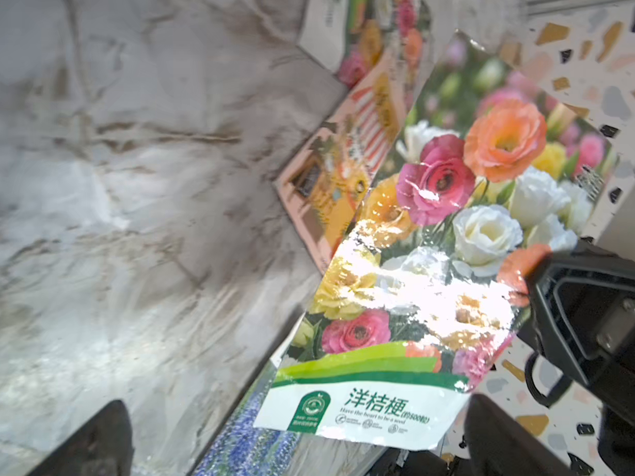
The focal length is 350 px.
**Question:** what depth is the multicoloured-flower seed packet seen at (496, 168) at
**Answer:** In camera coordinates, the multicoloured-flower seed packet seen at (496, 168) has a depth of 0.144 m.

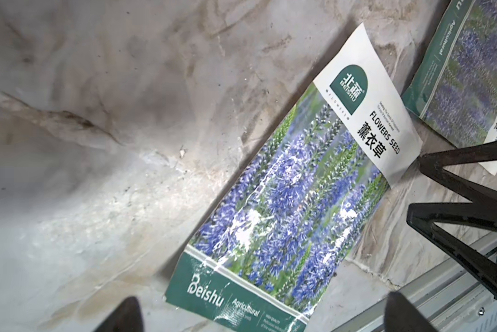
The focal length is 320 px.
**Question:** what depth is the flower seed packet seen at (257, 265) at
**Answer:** In camera coordinates, the flower seed packet seen at (257, 265) has a depth of 0.188 m.

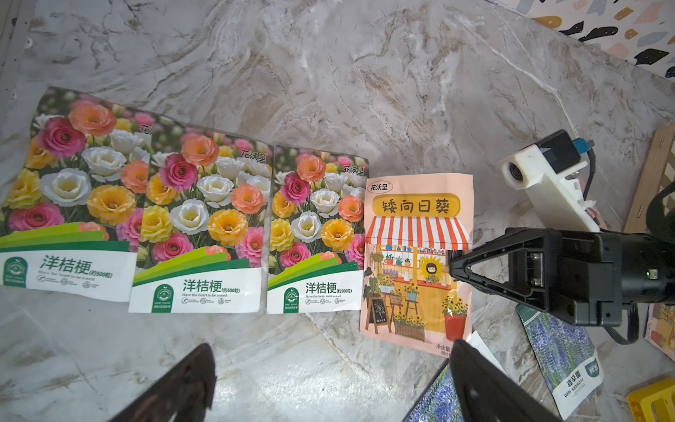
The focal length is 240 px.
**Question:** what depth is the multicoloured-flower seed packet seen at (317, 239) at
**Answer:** In camera coordinates, the multicoloured-flower seed packet seen at (317, 239) has a depth of 0.273 m.

